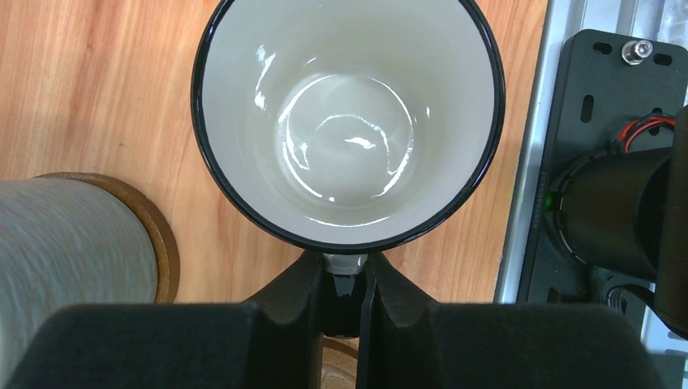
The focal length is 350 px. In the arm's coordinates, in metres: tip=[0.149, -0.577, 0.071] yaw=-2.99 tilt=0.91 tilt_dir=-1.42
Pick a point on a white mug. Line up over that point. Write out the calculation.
White mug: at (347, 89)
Spot straight below the gripper: (349, 233)
Gap right in the picture ≈ -0.001 m
Gap up in the picture ≈ 0.059 m
Picture right, in the arm's axes = (cos(yaw), sin(yaw)) = (cos(-2.99), sin(-2.99)) = (-0.989, -0.151)
Picture up, in the arm's axes = (-sin(yaw), cos(yaw)) = (0.151, -0.989)
Move = gap right × picture right + gap up × picture up = -0.001 × (-0.989, -0.151) + 0.059 × (0.151, -0.989) = (0.010, -0.058) m
New position = tip + move = (0.149, -0.577) + (0.010, -0.058) = (0.159, -0.635) m
Distance to move = √(0.010² + (-0.058)²) = 0.059 m
Lined up to begin with (within 0.02 m)? 0.059 ≥ 0.02, so no
